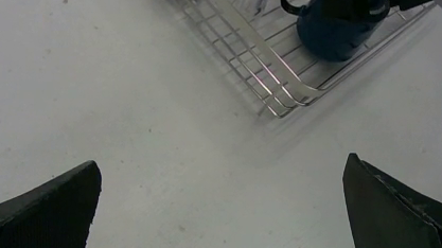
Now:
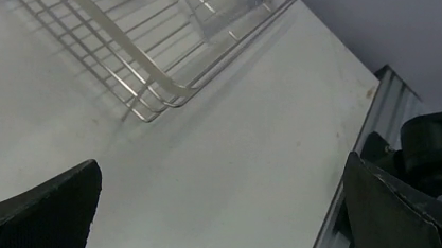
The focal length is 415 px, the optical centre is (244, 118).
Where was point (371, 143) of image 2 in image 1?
out of view
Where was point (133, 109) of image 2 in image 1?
[267, 106]
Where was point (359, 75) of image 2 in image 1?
out of view
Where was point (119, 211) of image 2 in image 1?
[250, 191]
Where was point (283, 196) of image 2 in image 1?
hidden
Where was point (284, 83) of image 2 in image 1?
[415, 90]
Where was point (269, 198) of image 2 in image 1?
hidden
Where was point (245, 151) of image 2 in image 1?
[368, 152]
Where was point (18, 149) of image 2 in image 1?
[177, 132]
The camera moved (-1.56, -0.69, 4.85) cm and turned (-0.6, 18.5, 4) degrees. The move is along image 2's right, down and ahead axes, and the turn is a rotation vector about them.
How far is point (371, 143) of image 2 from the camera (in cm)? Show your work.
Match in image 1: out of view, so can't triangulate
Estimated depth ≈ 62.9 cm
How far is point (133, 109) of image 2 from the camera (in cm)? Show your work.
Match in image 1: (267, 106)
Lens distortion: small
With the camera's turn undone = (267, 106) rotated by (0.6, -18.5, -4) degrees = (129, 104)
Parallax in y = 104 - 109 = -5 px, too small to triangulate
Estimated depth ≈ 42.6 cm
